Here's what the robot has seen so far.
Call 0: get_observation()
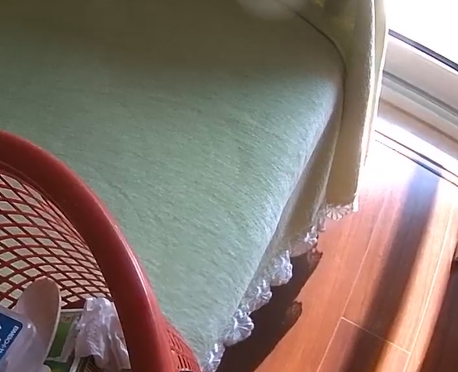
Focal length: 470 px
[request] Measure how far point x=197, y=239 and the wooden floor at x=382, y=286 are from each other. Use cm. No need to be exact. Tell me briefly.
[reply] About 62 cm apart.
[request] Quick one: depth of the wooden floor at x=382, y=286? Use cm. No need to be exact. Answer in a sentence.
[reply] I'd estimate 81 cm.
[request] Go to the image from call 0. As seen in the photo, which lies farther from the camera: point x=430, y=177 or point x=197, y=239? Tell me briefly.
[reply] Farther: point x=430, y=177
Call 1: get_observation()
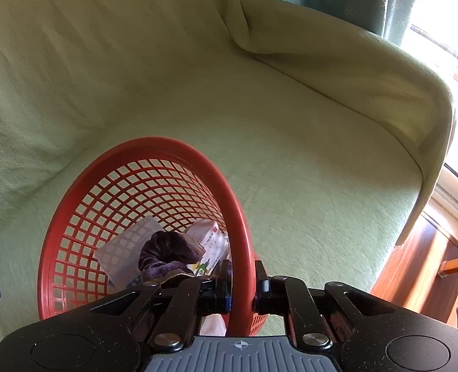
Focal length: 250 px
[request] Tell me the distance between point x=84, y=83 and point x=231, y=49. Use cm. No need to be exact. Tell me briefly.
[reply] Estimated: 33 cm.
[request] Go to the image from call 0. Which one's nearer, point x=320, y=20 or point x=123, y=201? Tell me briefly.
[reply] Point x=123, y=201, it seems.
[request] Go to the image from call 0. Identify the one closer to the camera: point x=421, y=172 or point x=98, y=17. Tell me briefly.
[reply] Point x=98, y=17, I think.
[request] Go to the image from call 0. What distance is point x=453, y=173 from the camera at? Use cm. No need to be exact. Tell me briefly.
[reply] Estimated at 99 cm.
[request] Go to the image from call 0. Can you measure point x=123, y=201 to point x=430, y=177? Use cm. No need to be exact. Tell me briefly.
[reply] Around 84 cm, point to point.
